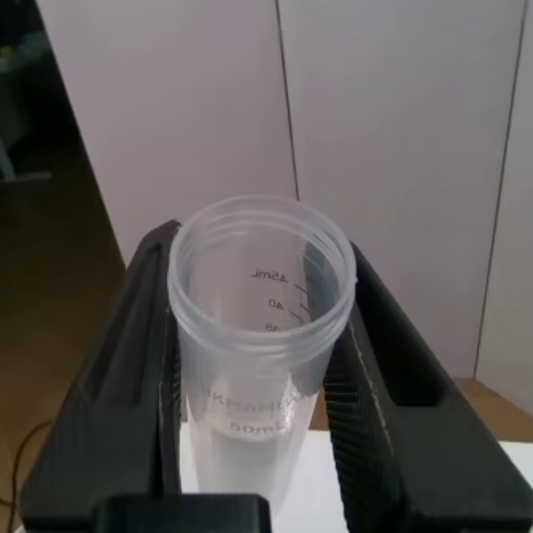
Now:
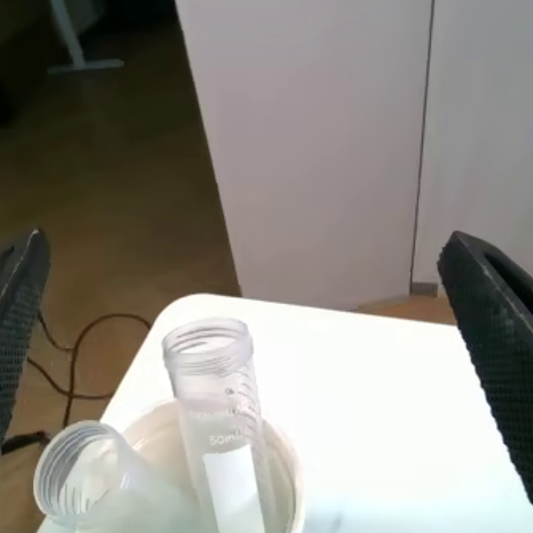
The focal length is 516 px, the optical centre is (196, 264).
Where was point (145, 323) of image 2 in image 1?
hidden
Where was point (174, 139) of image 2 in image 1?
[103, 245]
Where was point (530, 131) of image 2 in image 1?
[380, 241]
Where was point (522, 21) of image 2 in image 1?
[356, 165]
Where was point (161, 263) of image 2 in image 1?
hidden
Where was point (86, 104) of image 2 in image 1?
[18, 215]
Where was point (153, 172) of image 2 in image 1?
[85, 278]
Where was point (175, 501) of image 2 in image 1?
out of view
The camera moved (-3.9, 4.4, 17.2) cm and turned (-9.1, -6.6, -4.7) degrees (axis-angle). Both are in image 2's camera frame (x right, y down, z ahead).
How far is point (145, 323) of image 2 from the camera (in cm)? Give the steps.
In image 1: hidden, so can't triangulate
Depth by eye ~ 145.9 cm
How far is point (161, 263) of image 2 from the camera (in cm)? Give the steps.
In image 1: hidden, so can't triangulate
Depth by eye ~ 163.1 cm
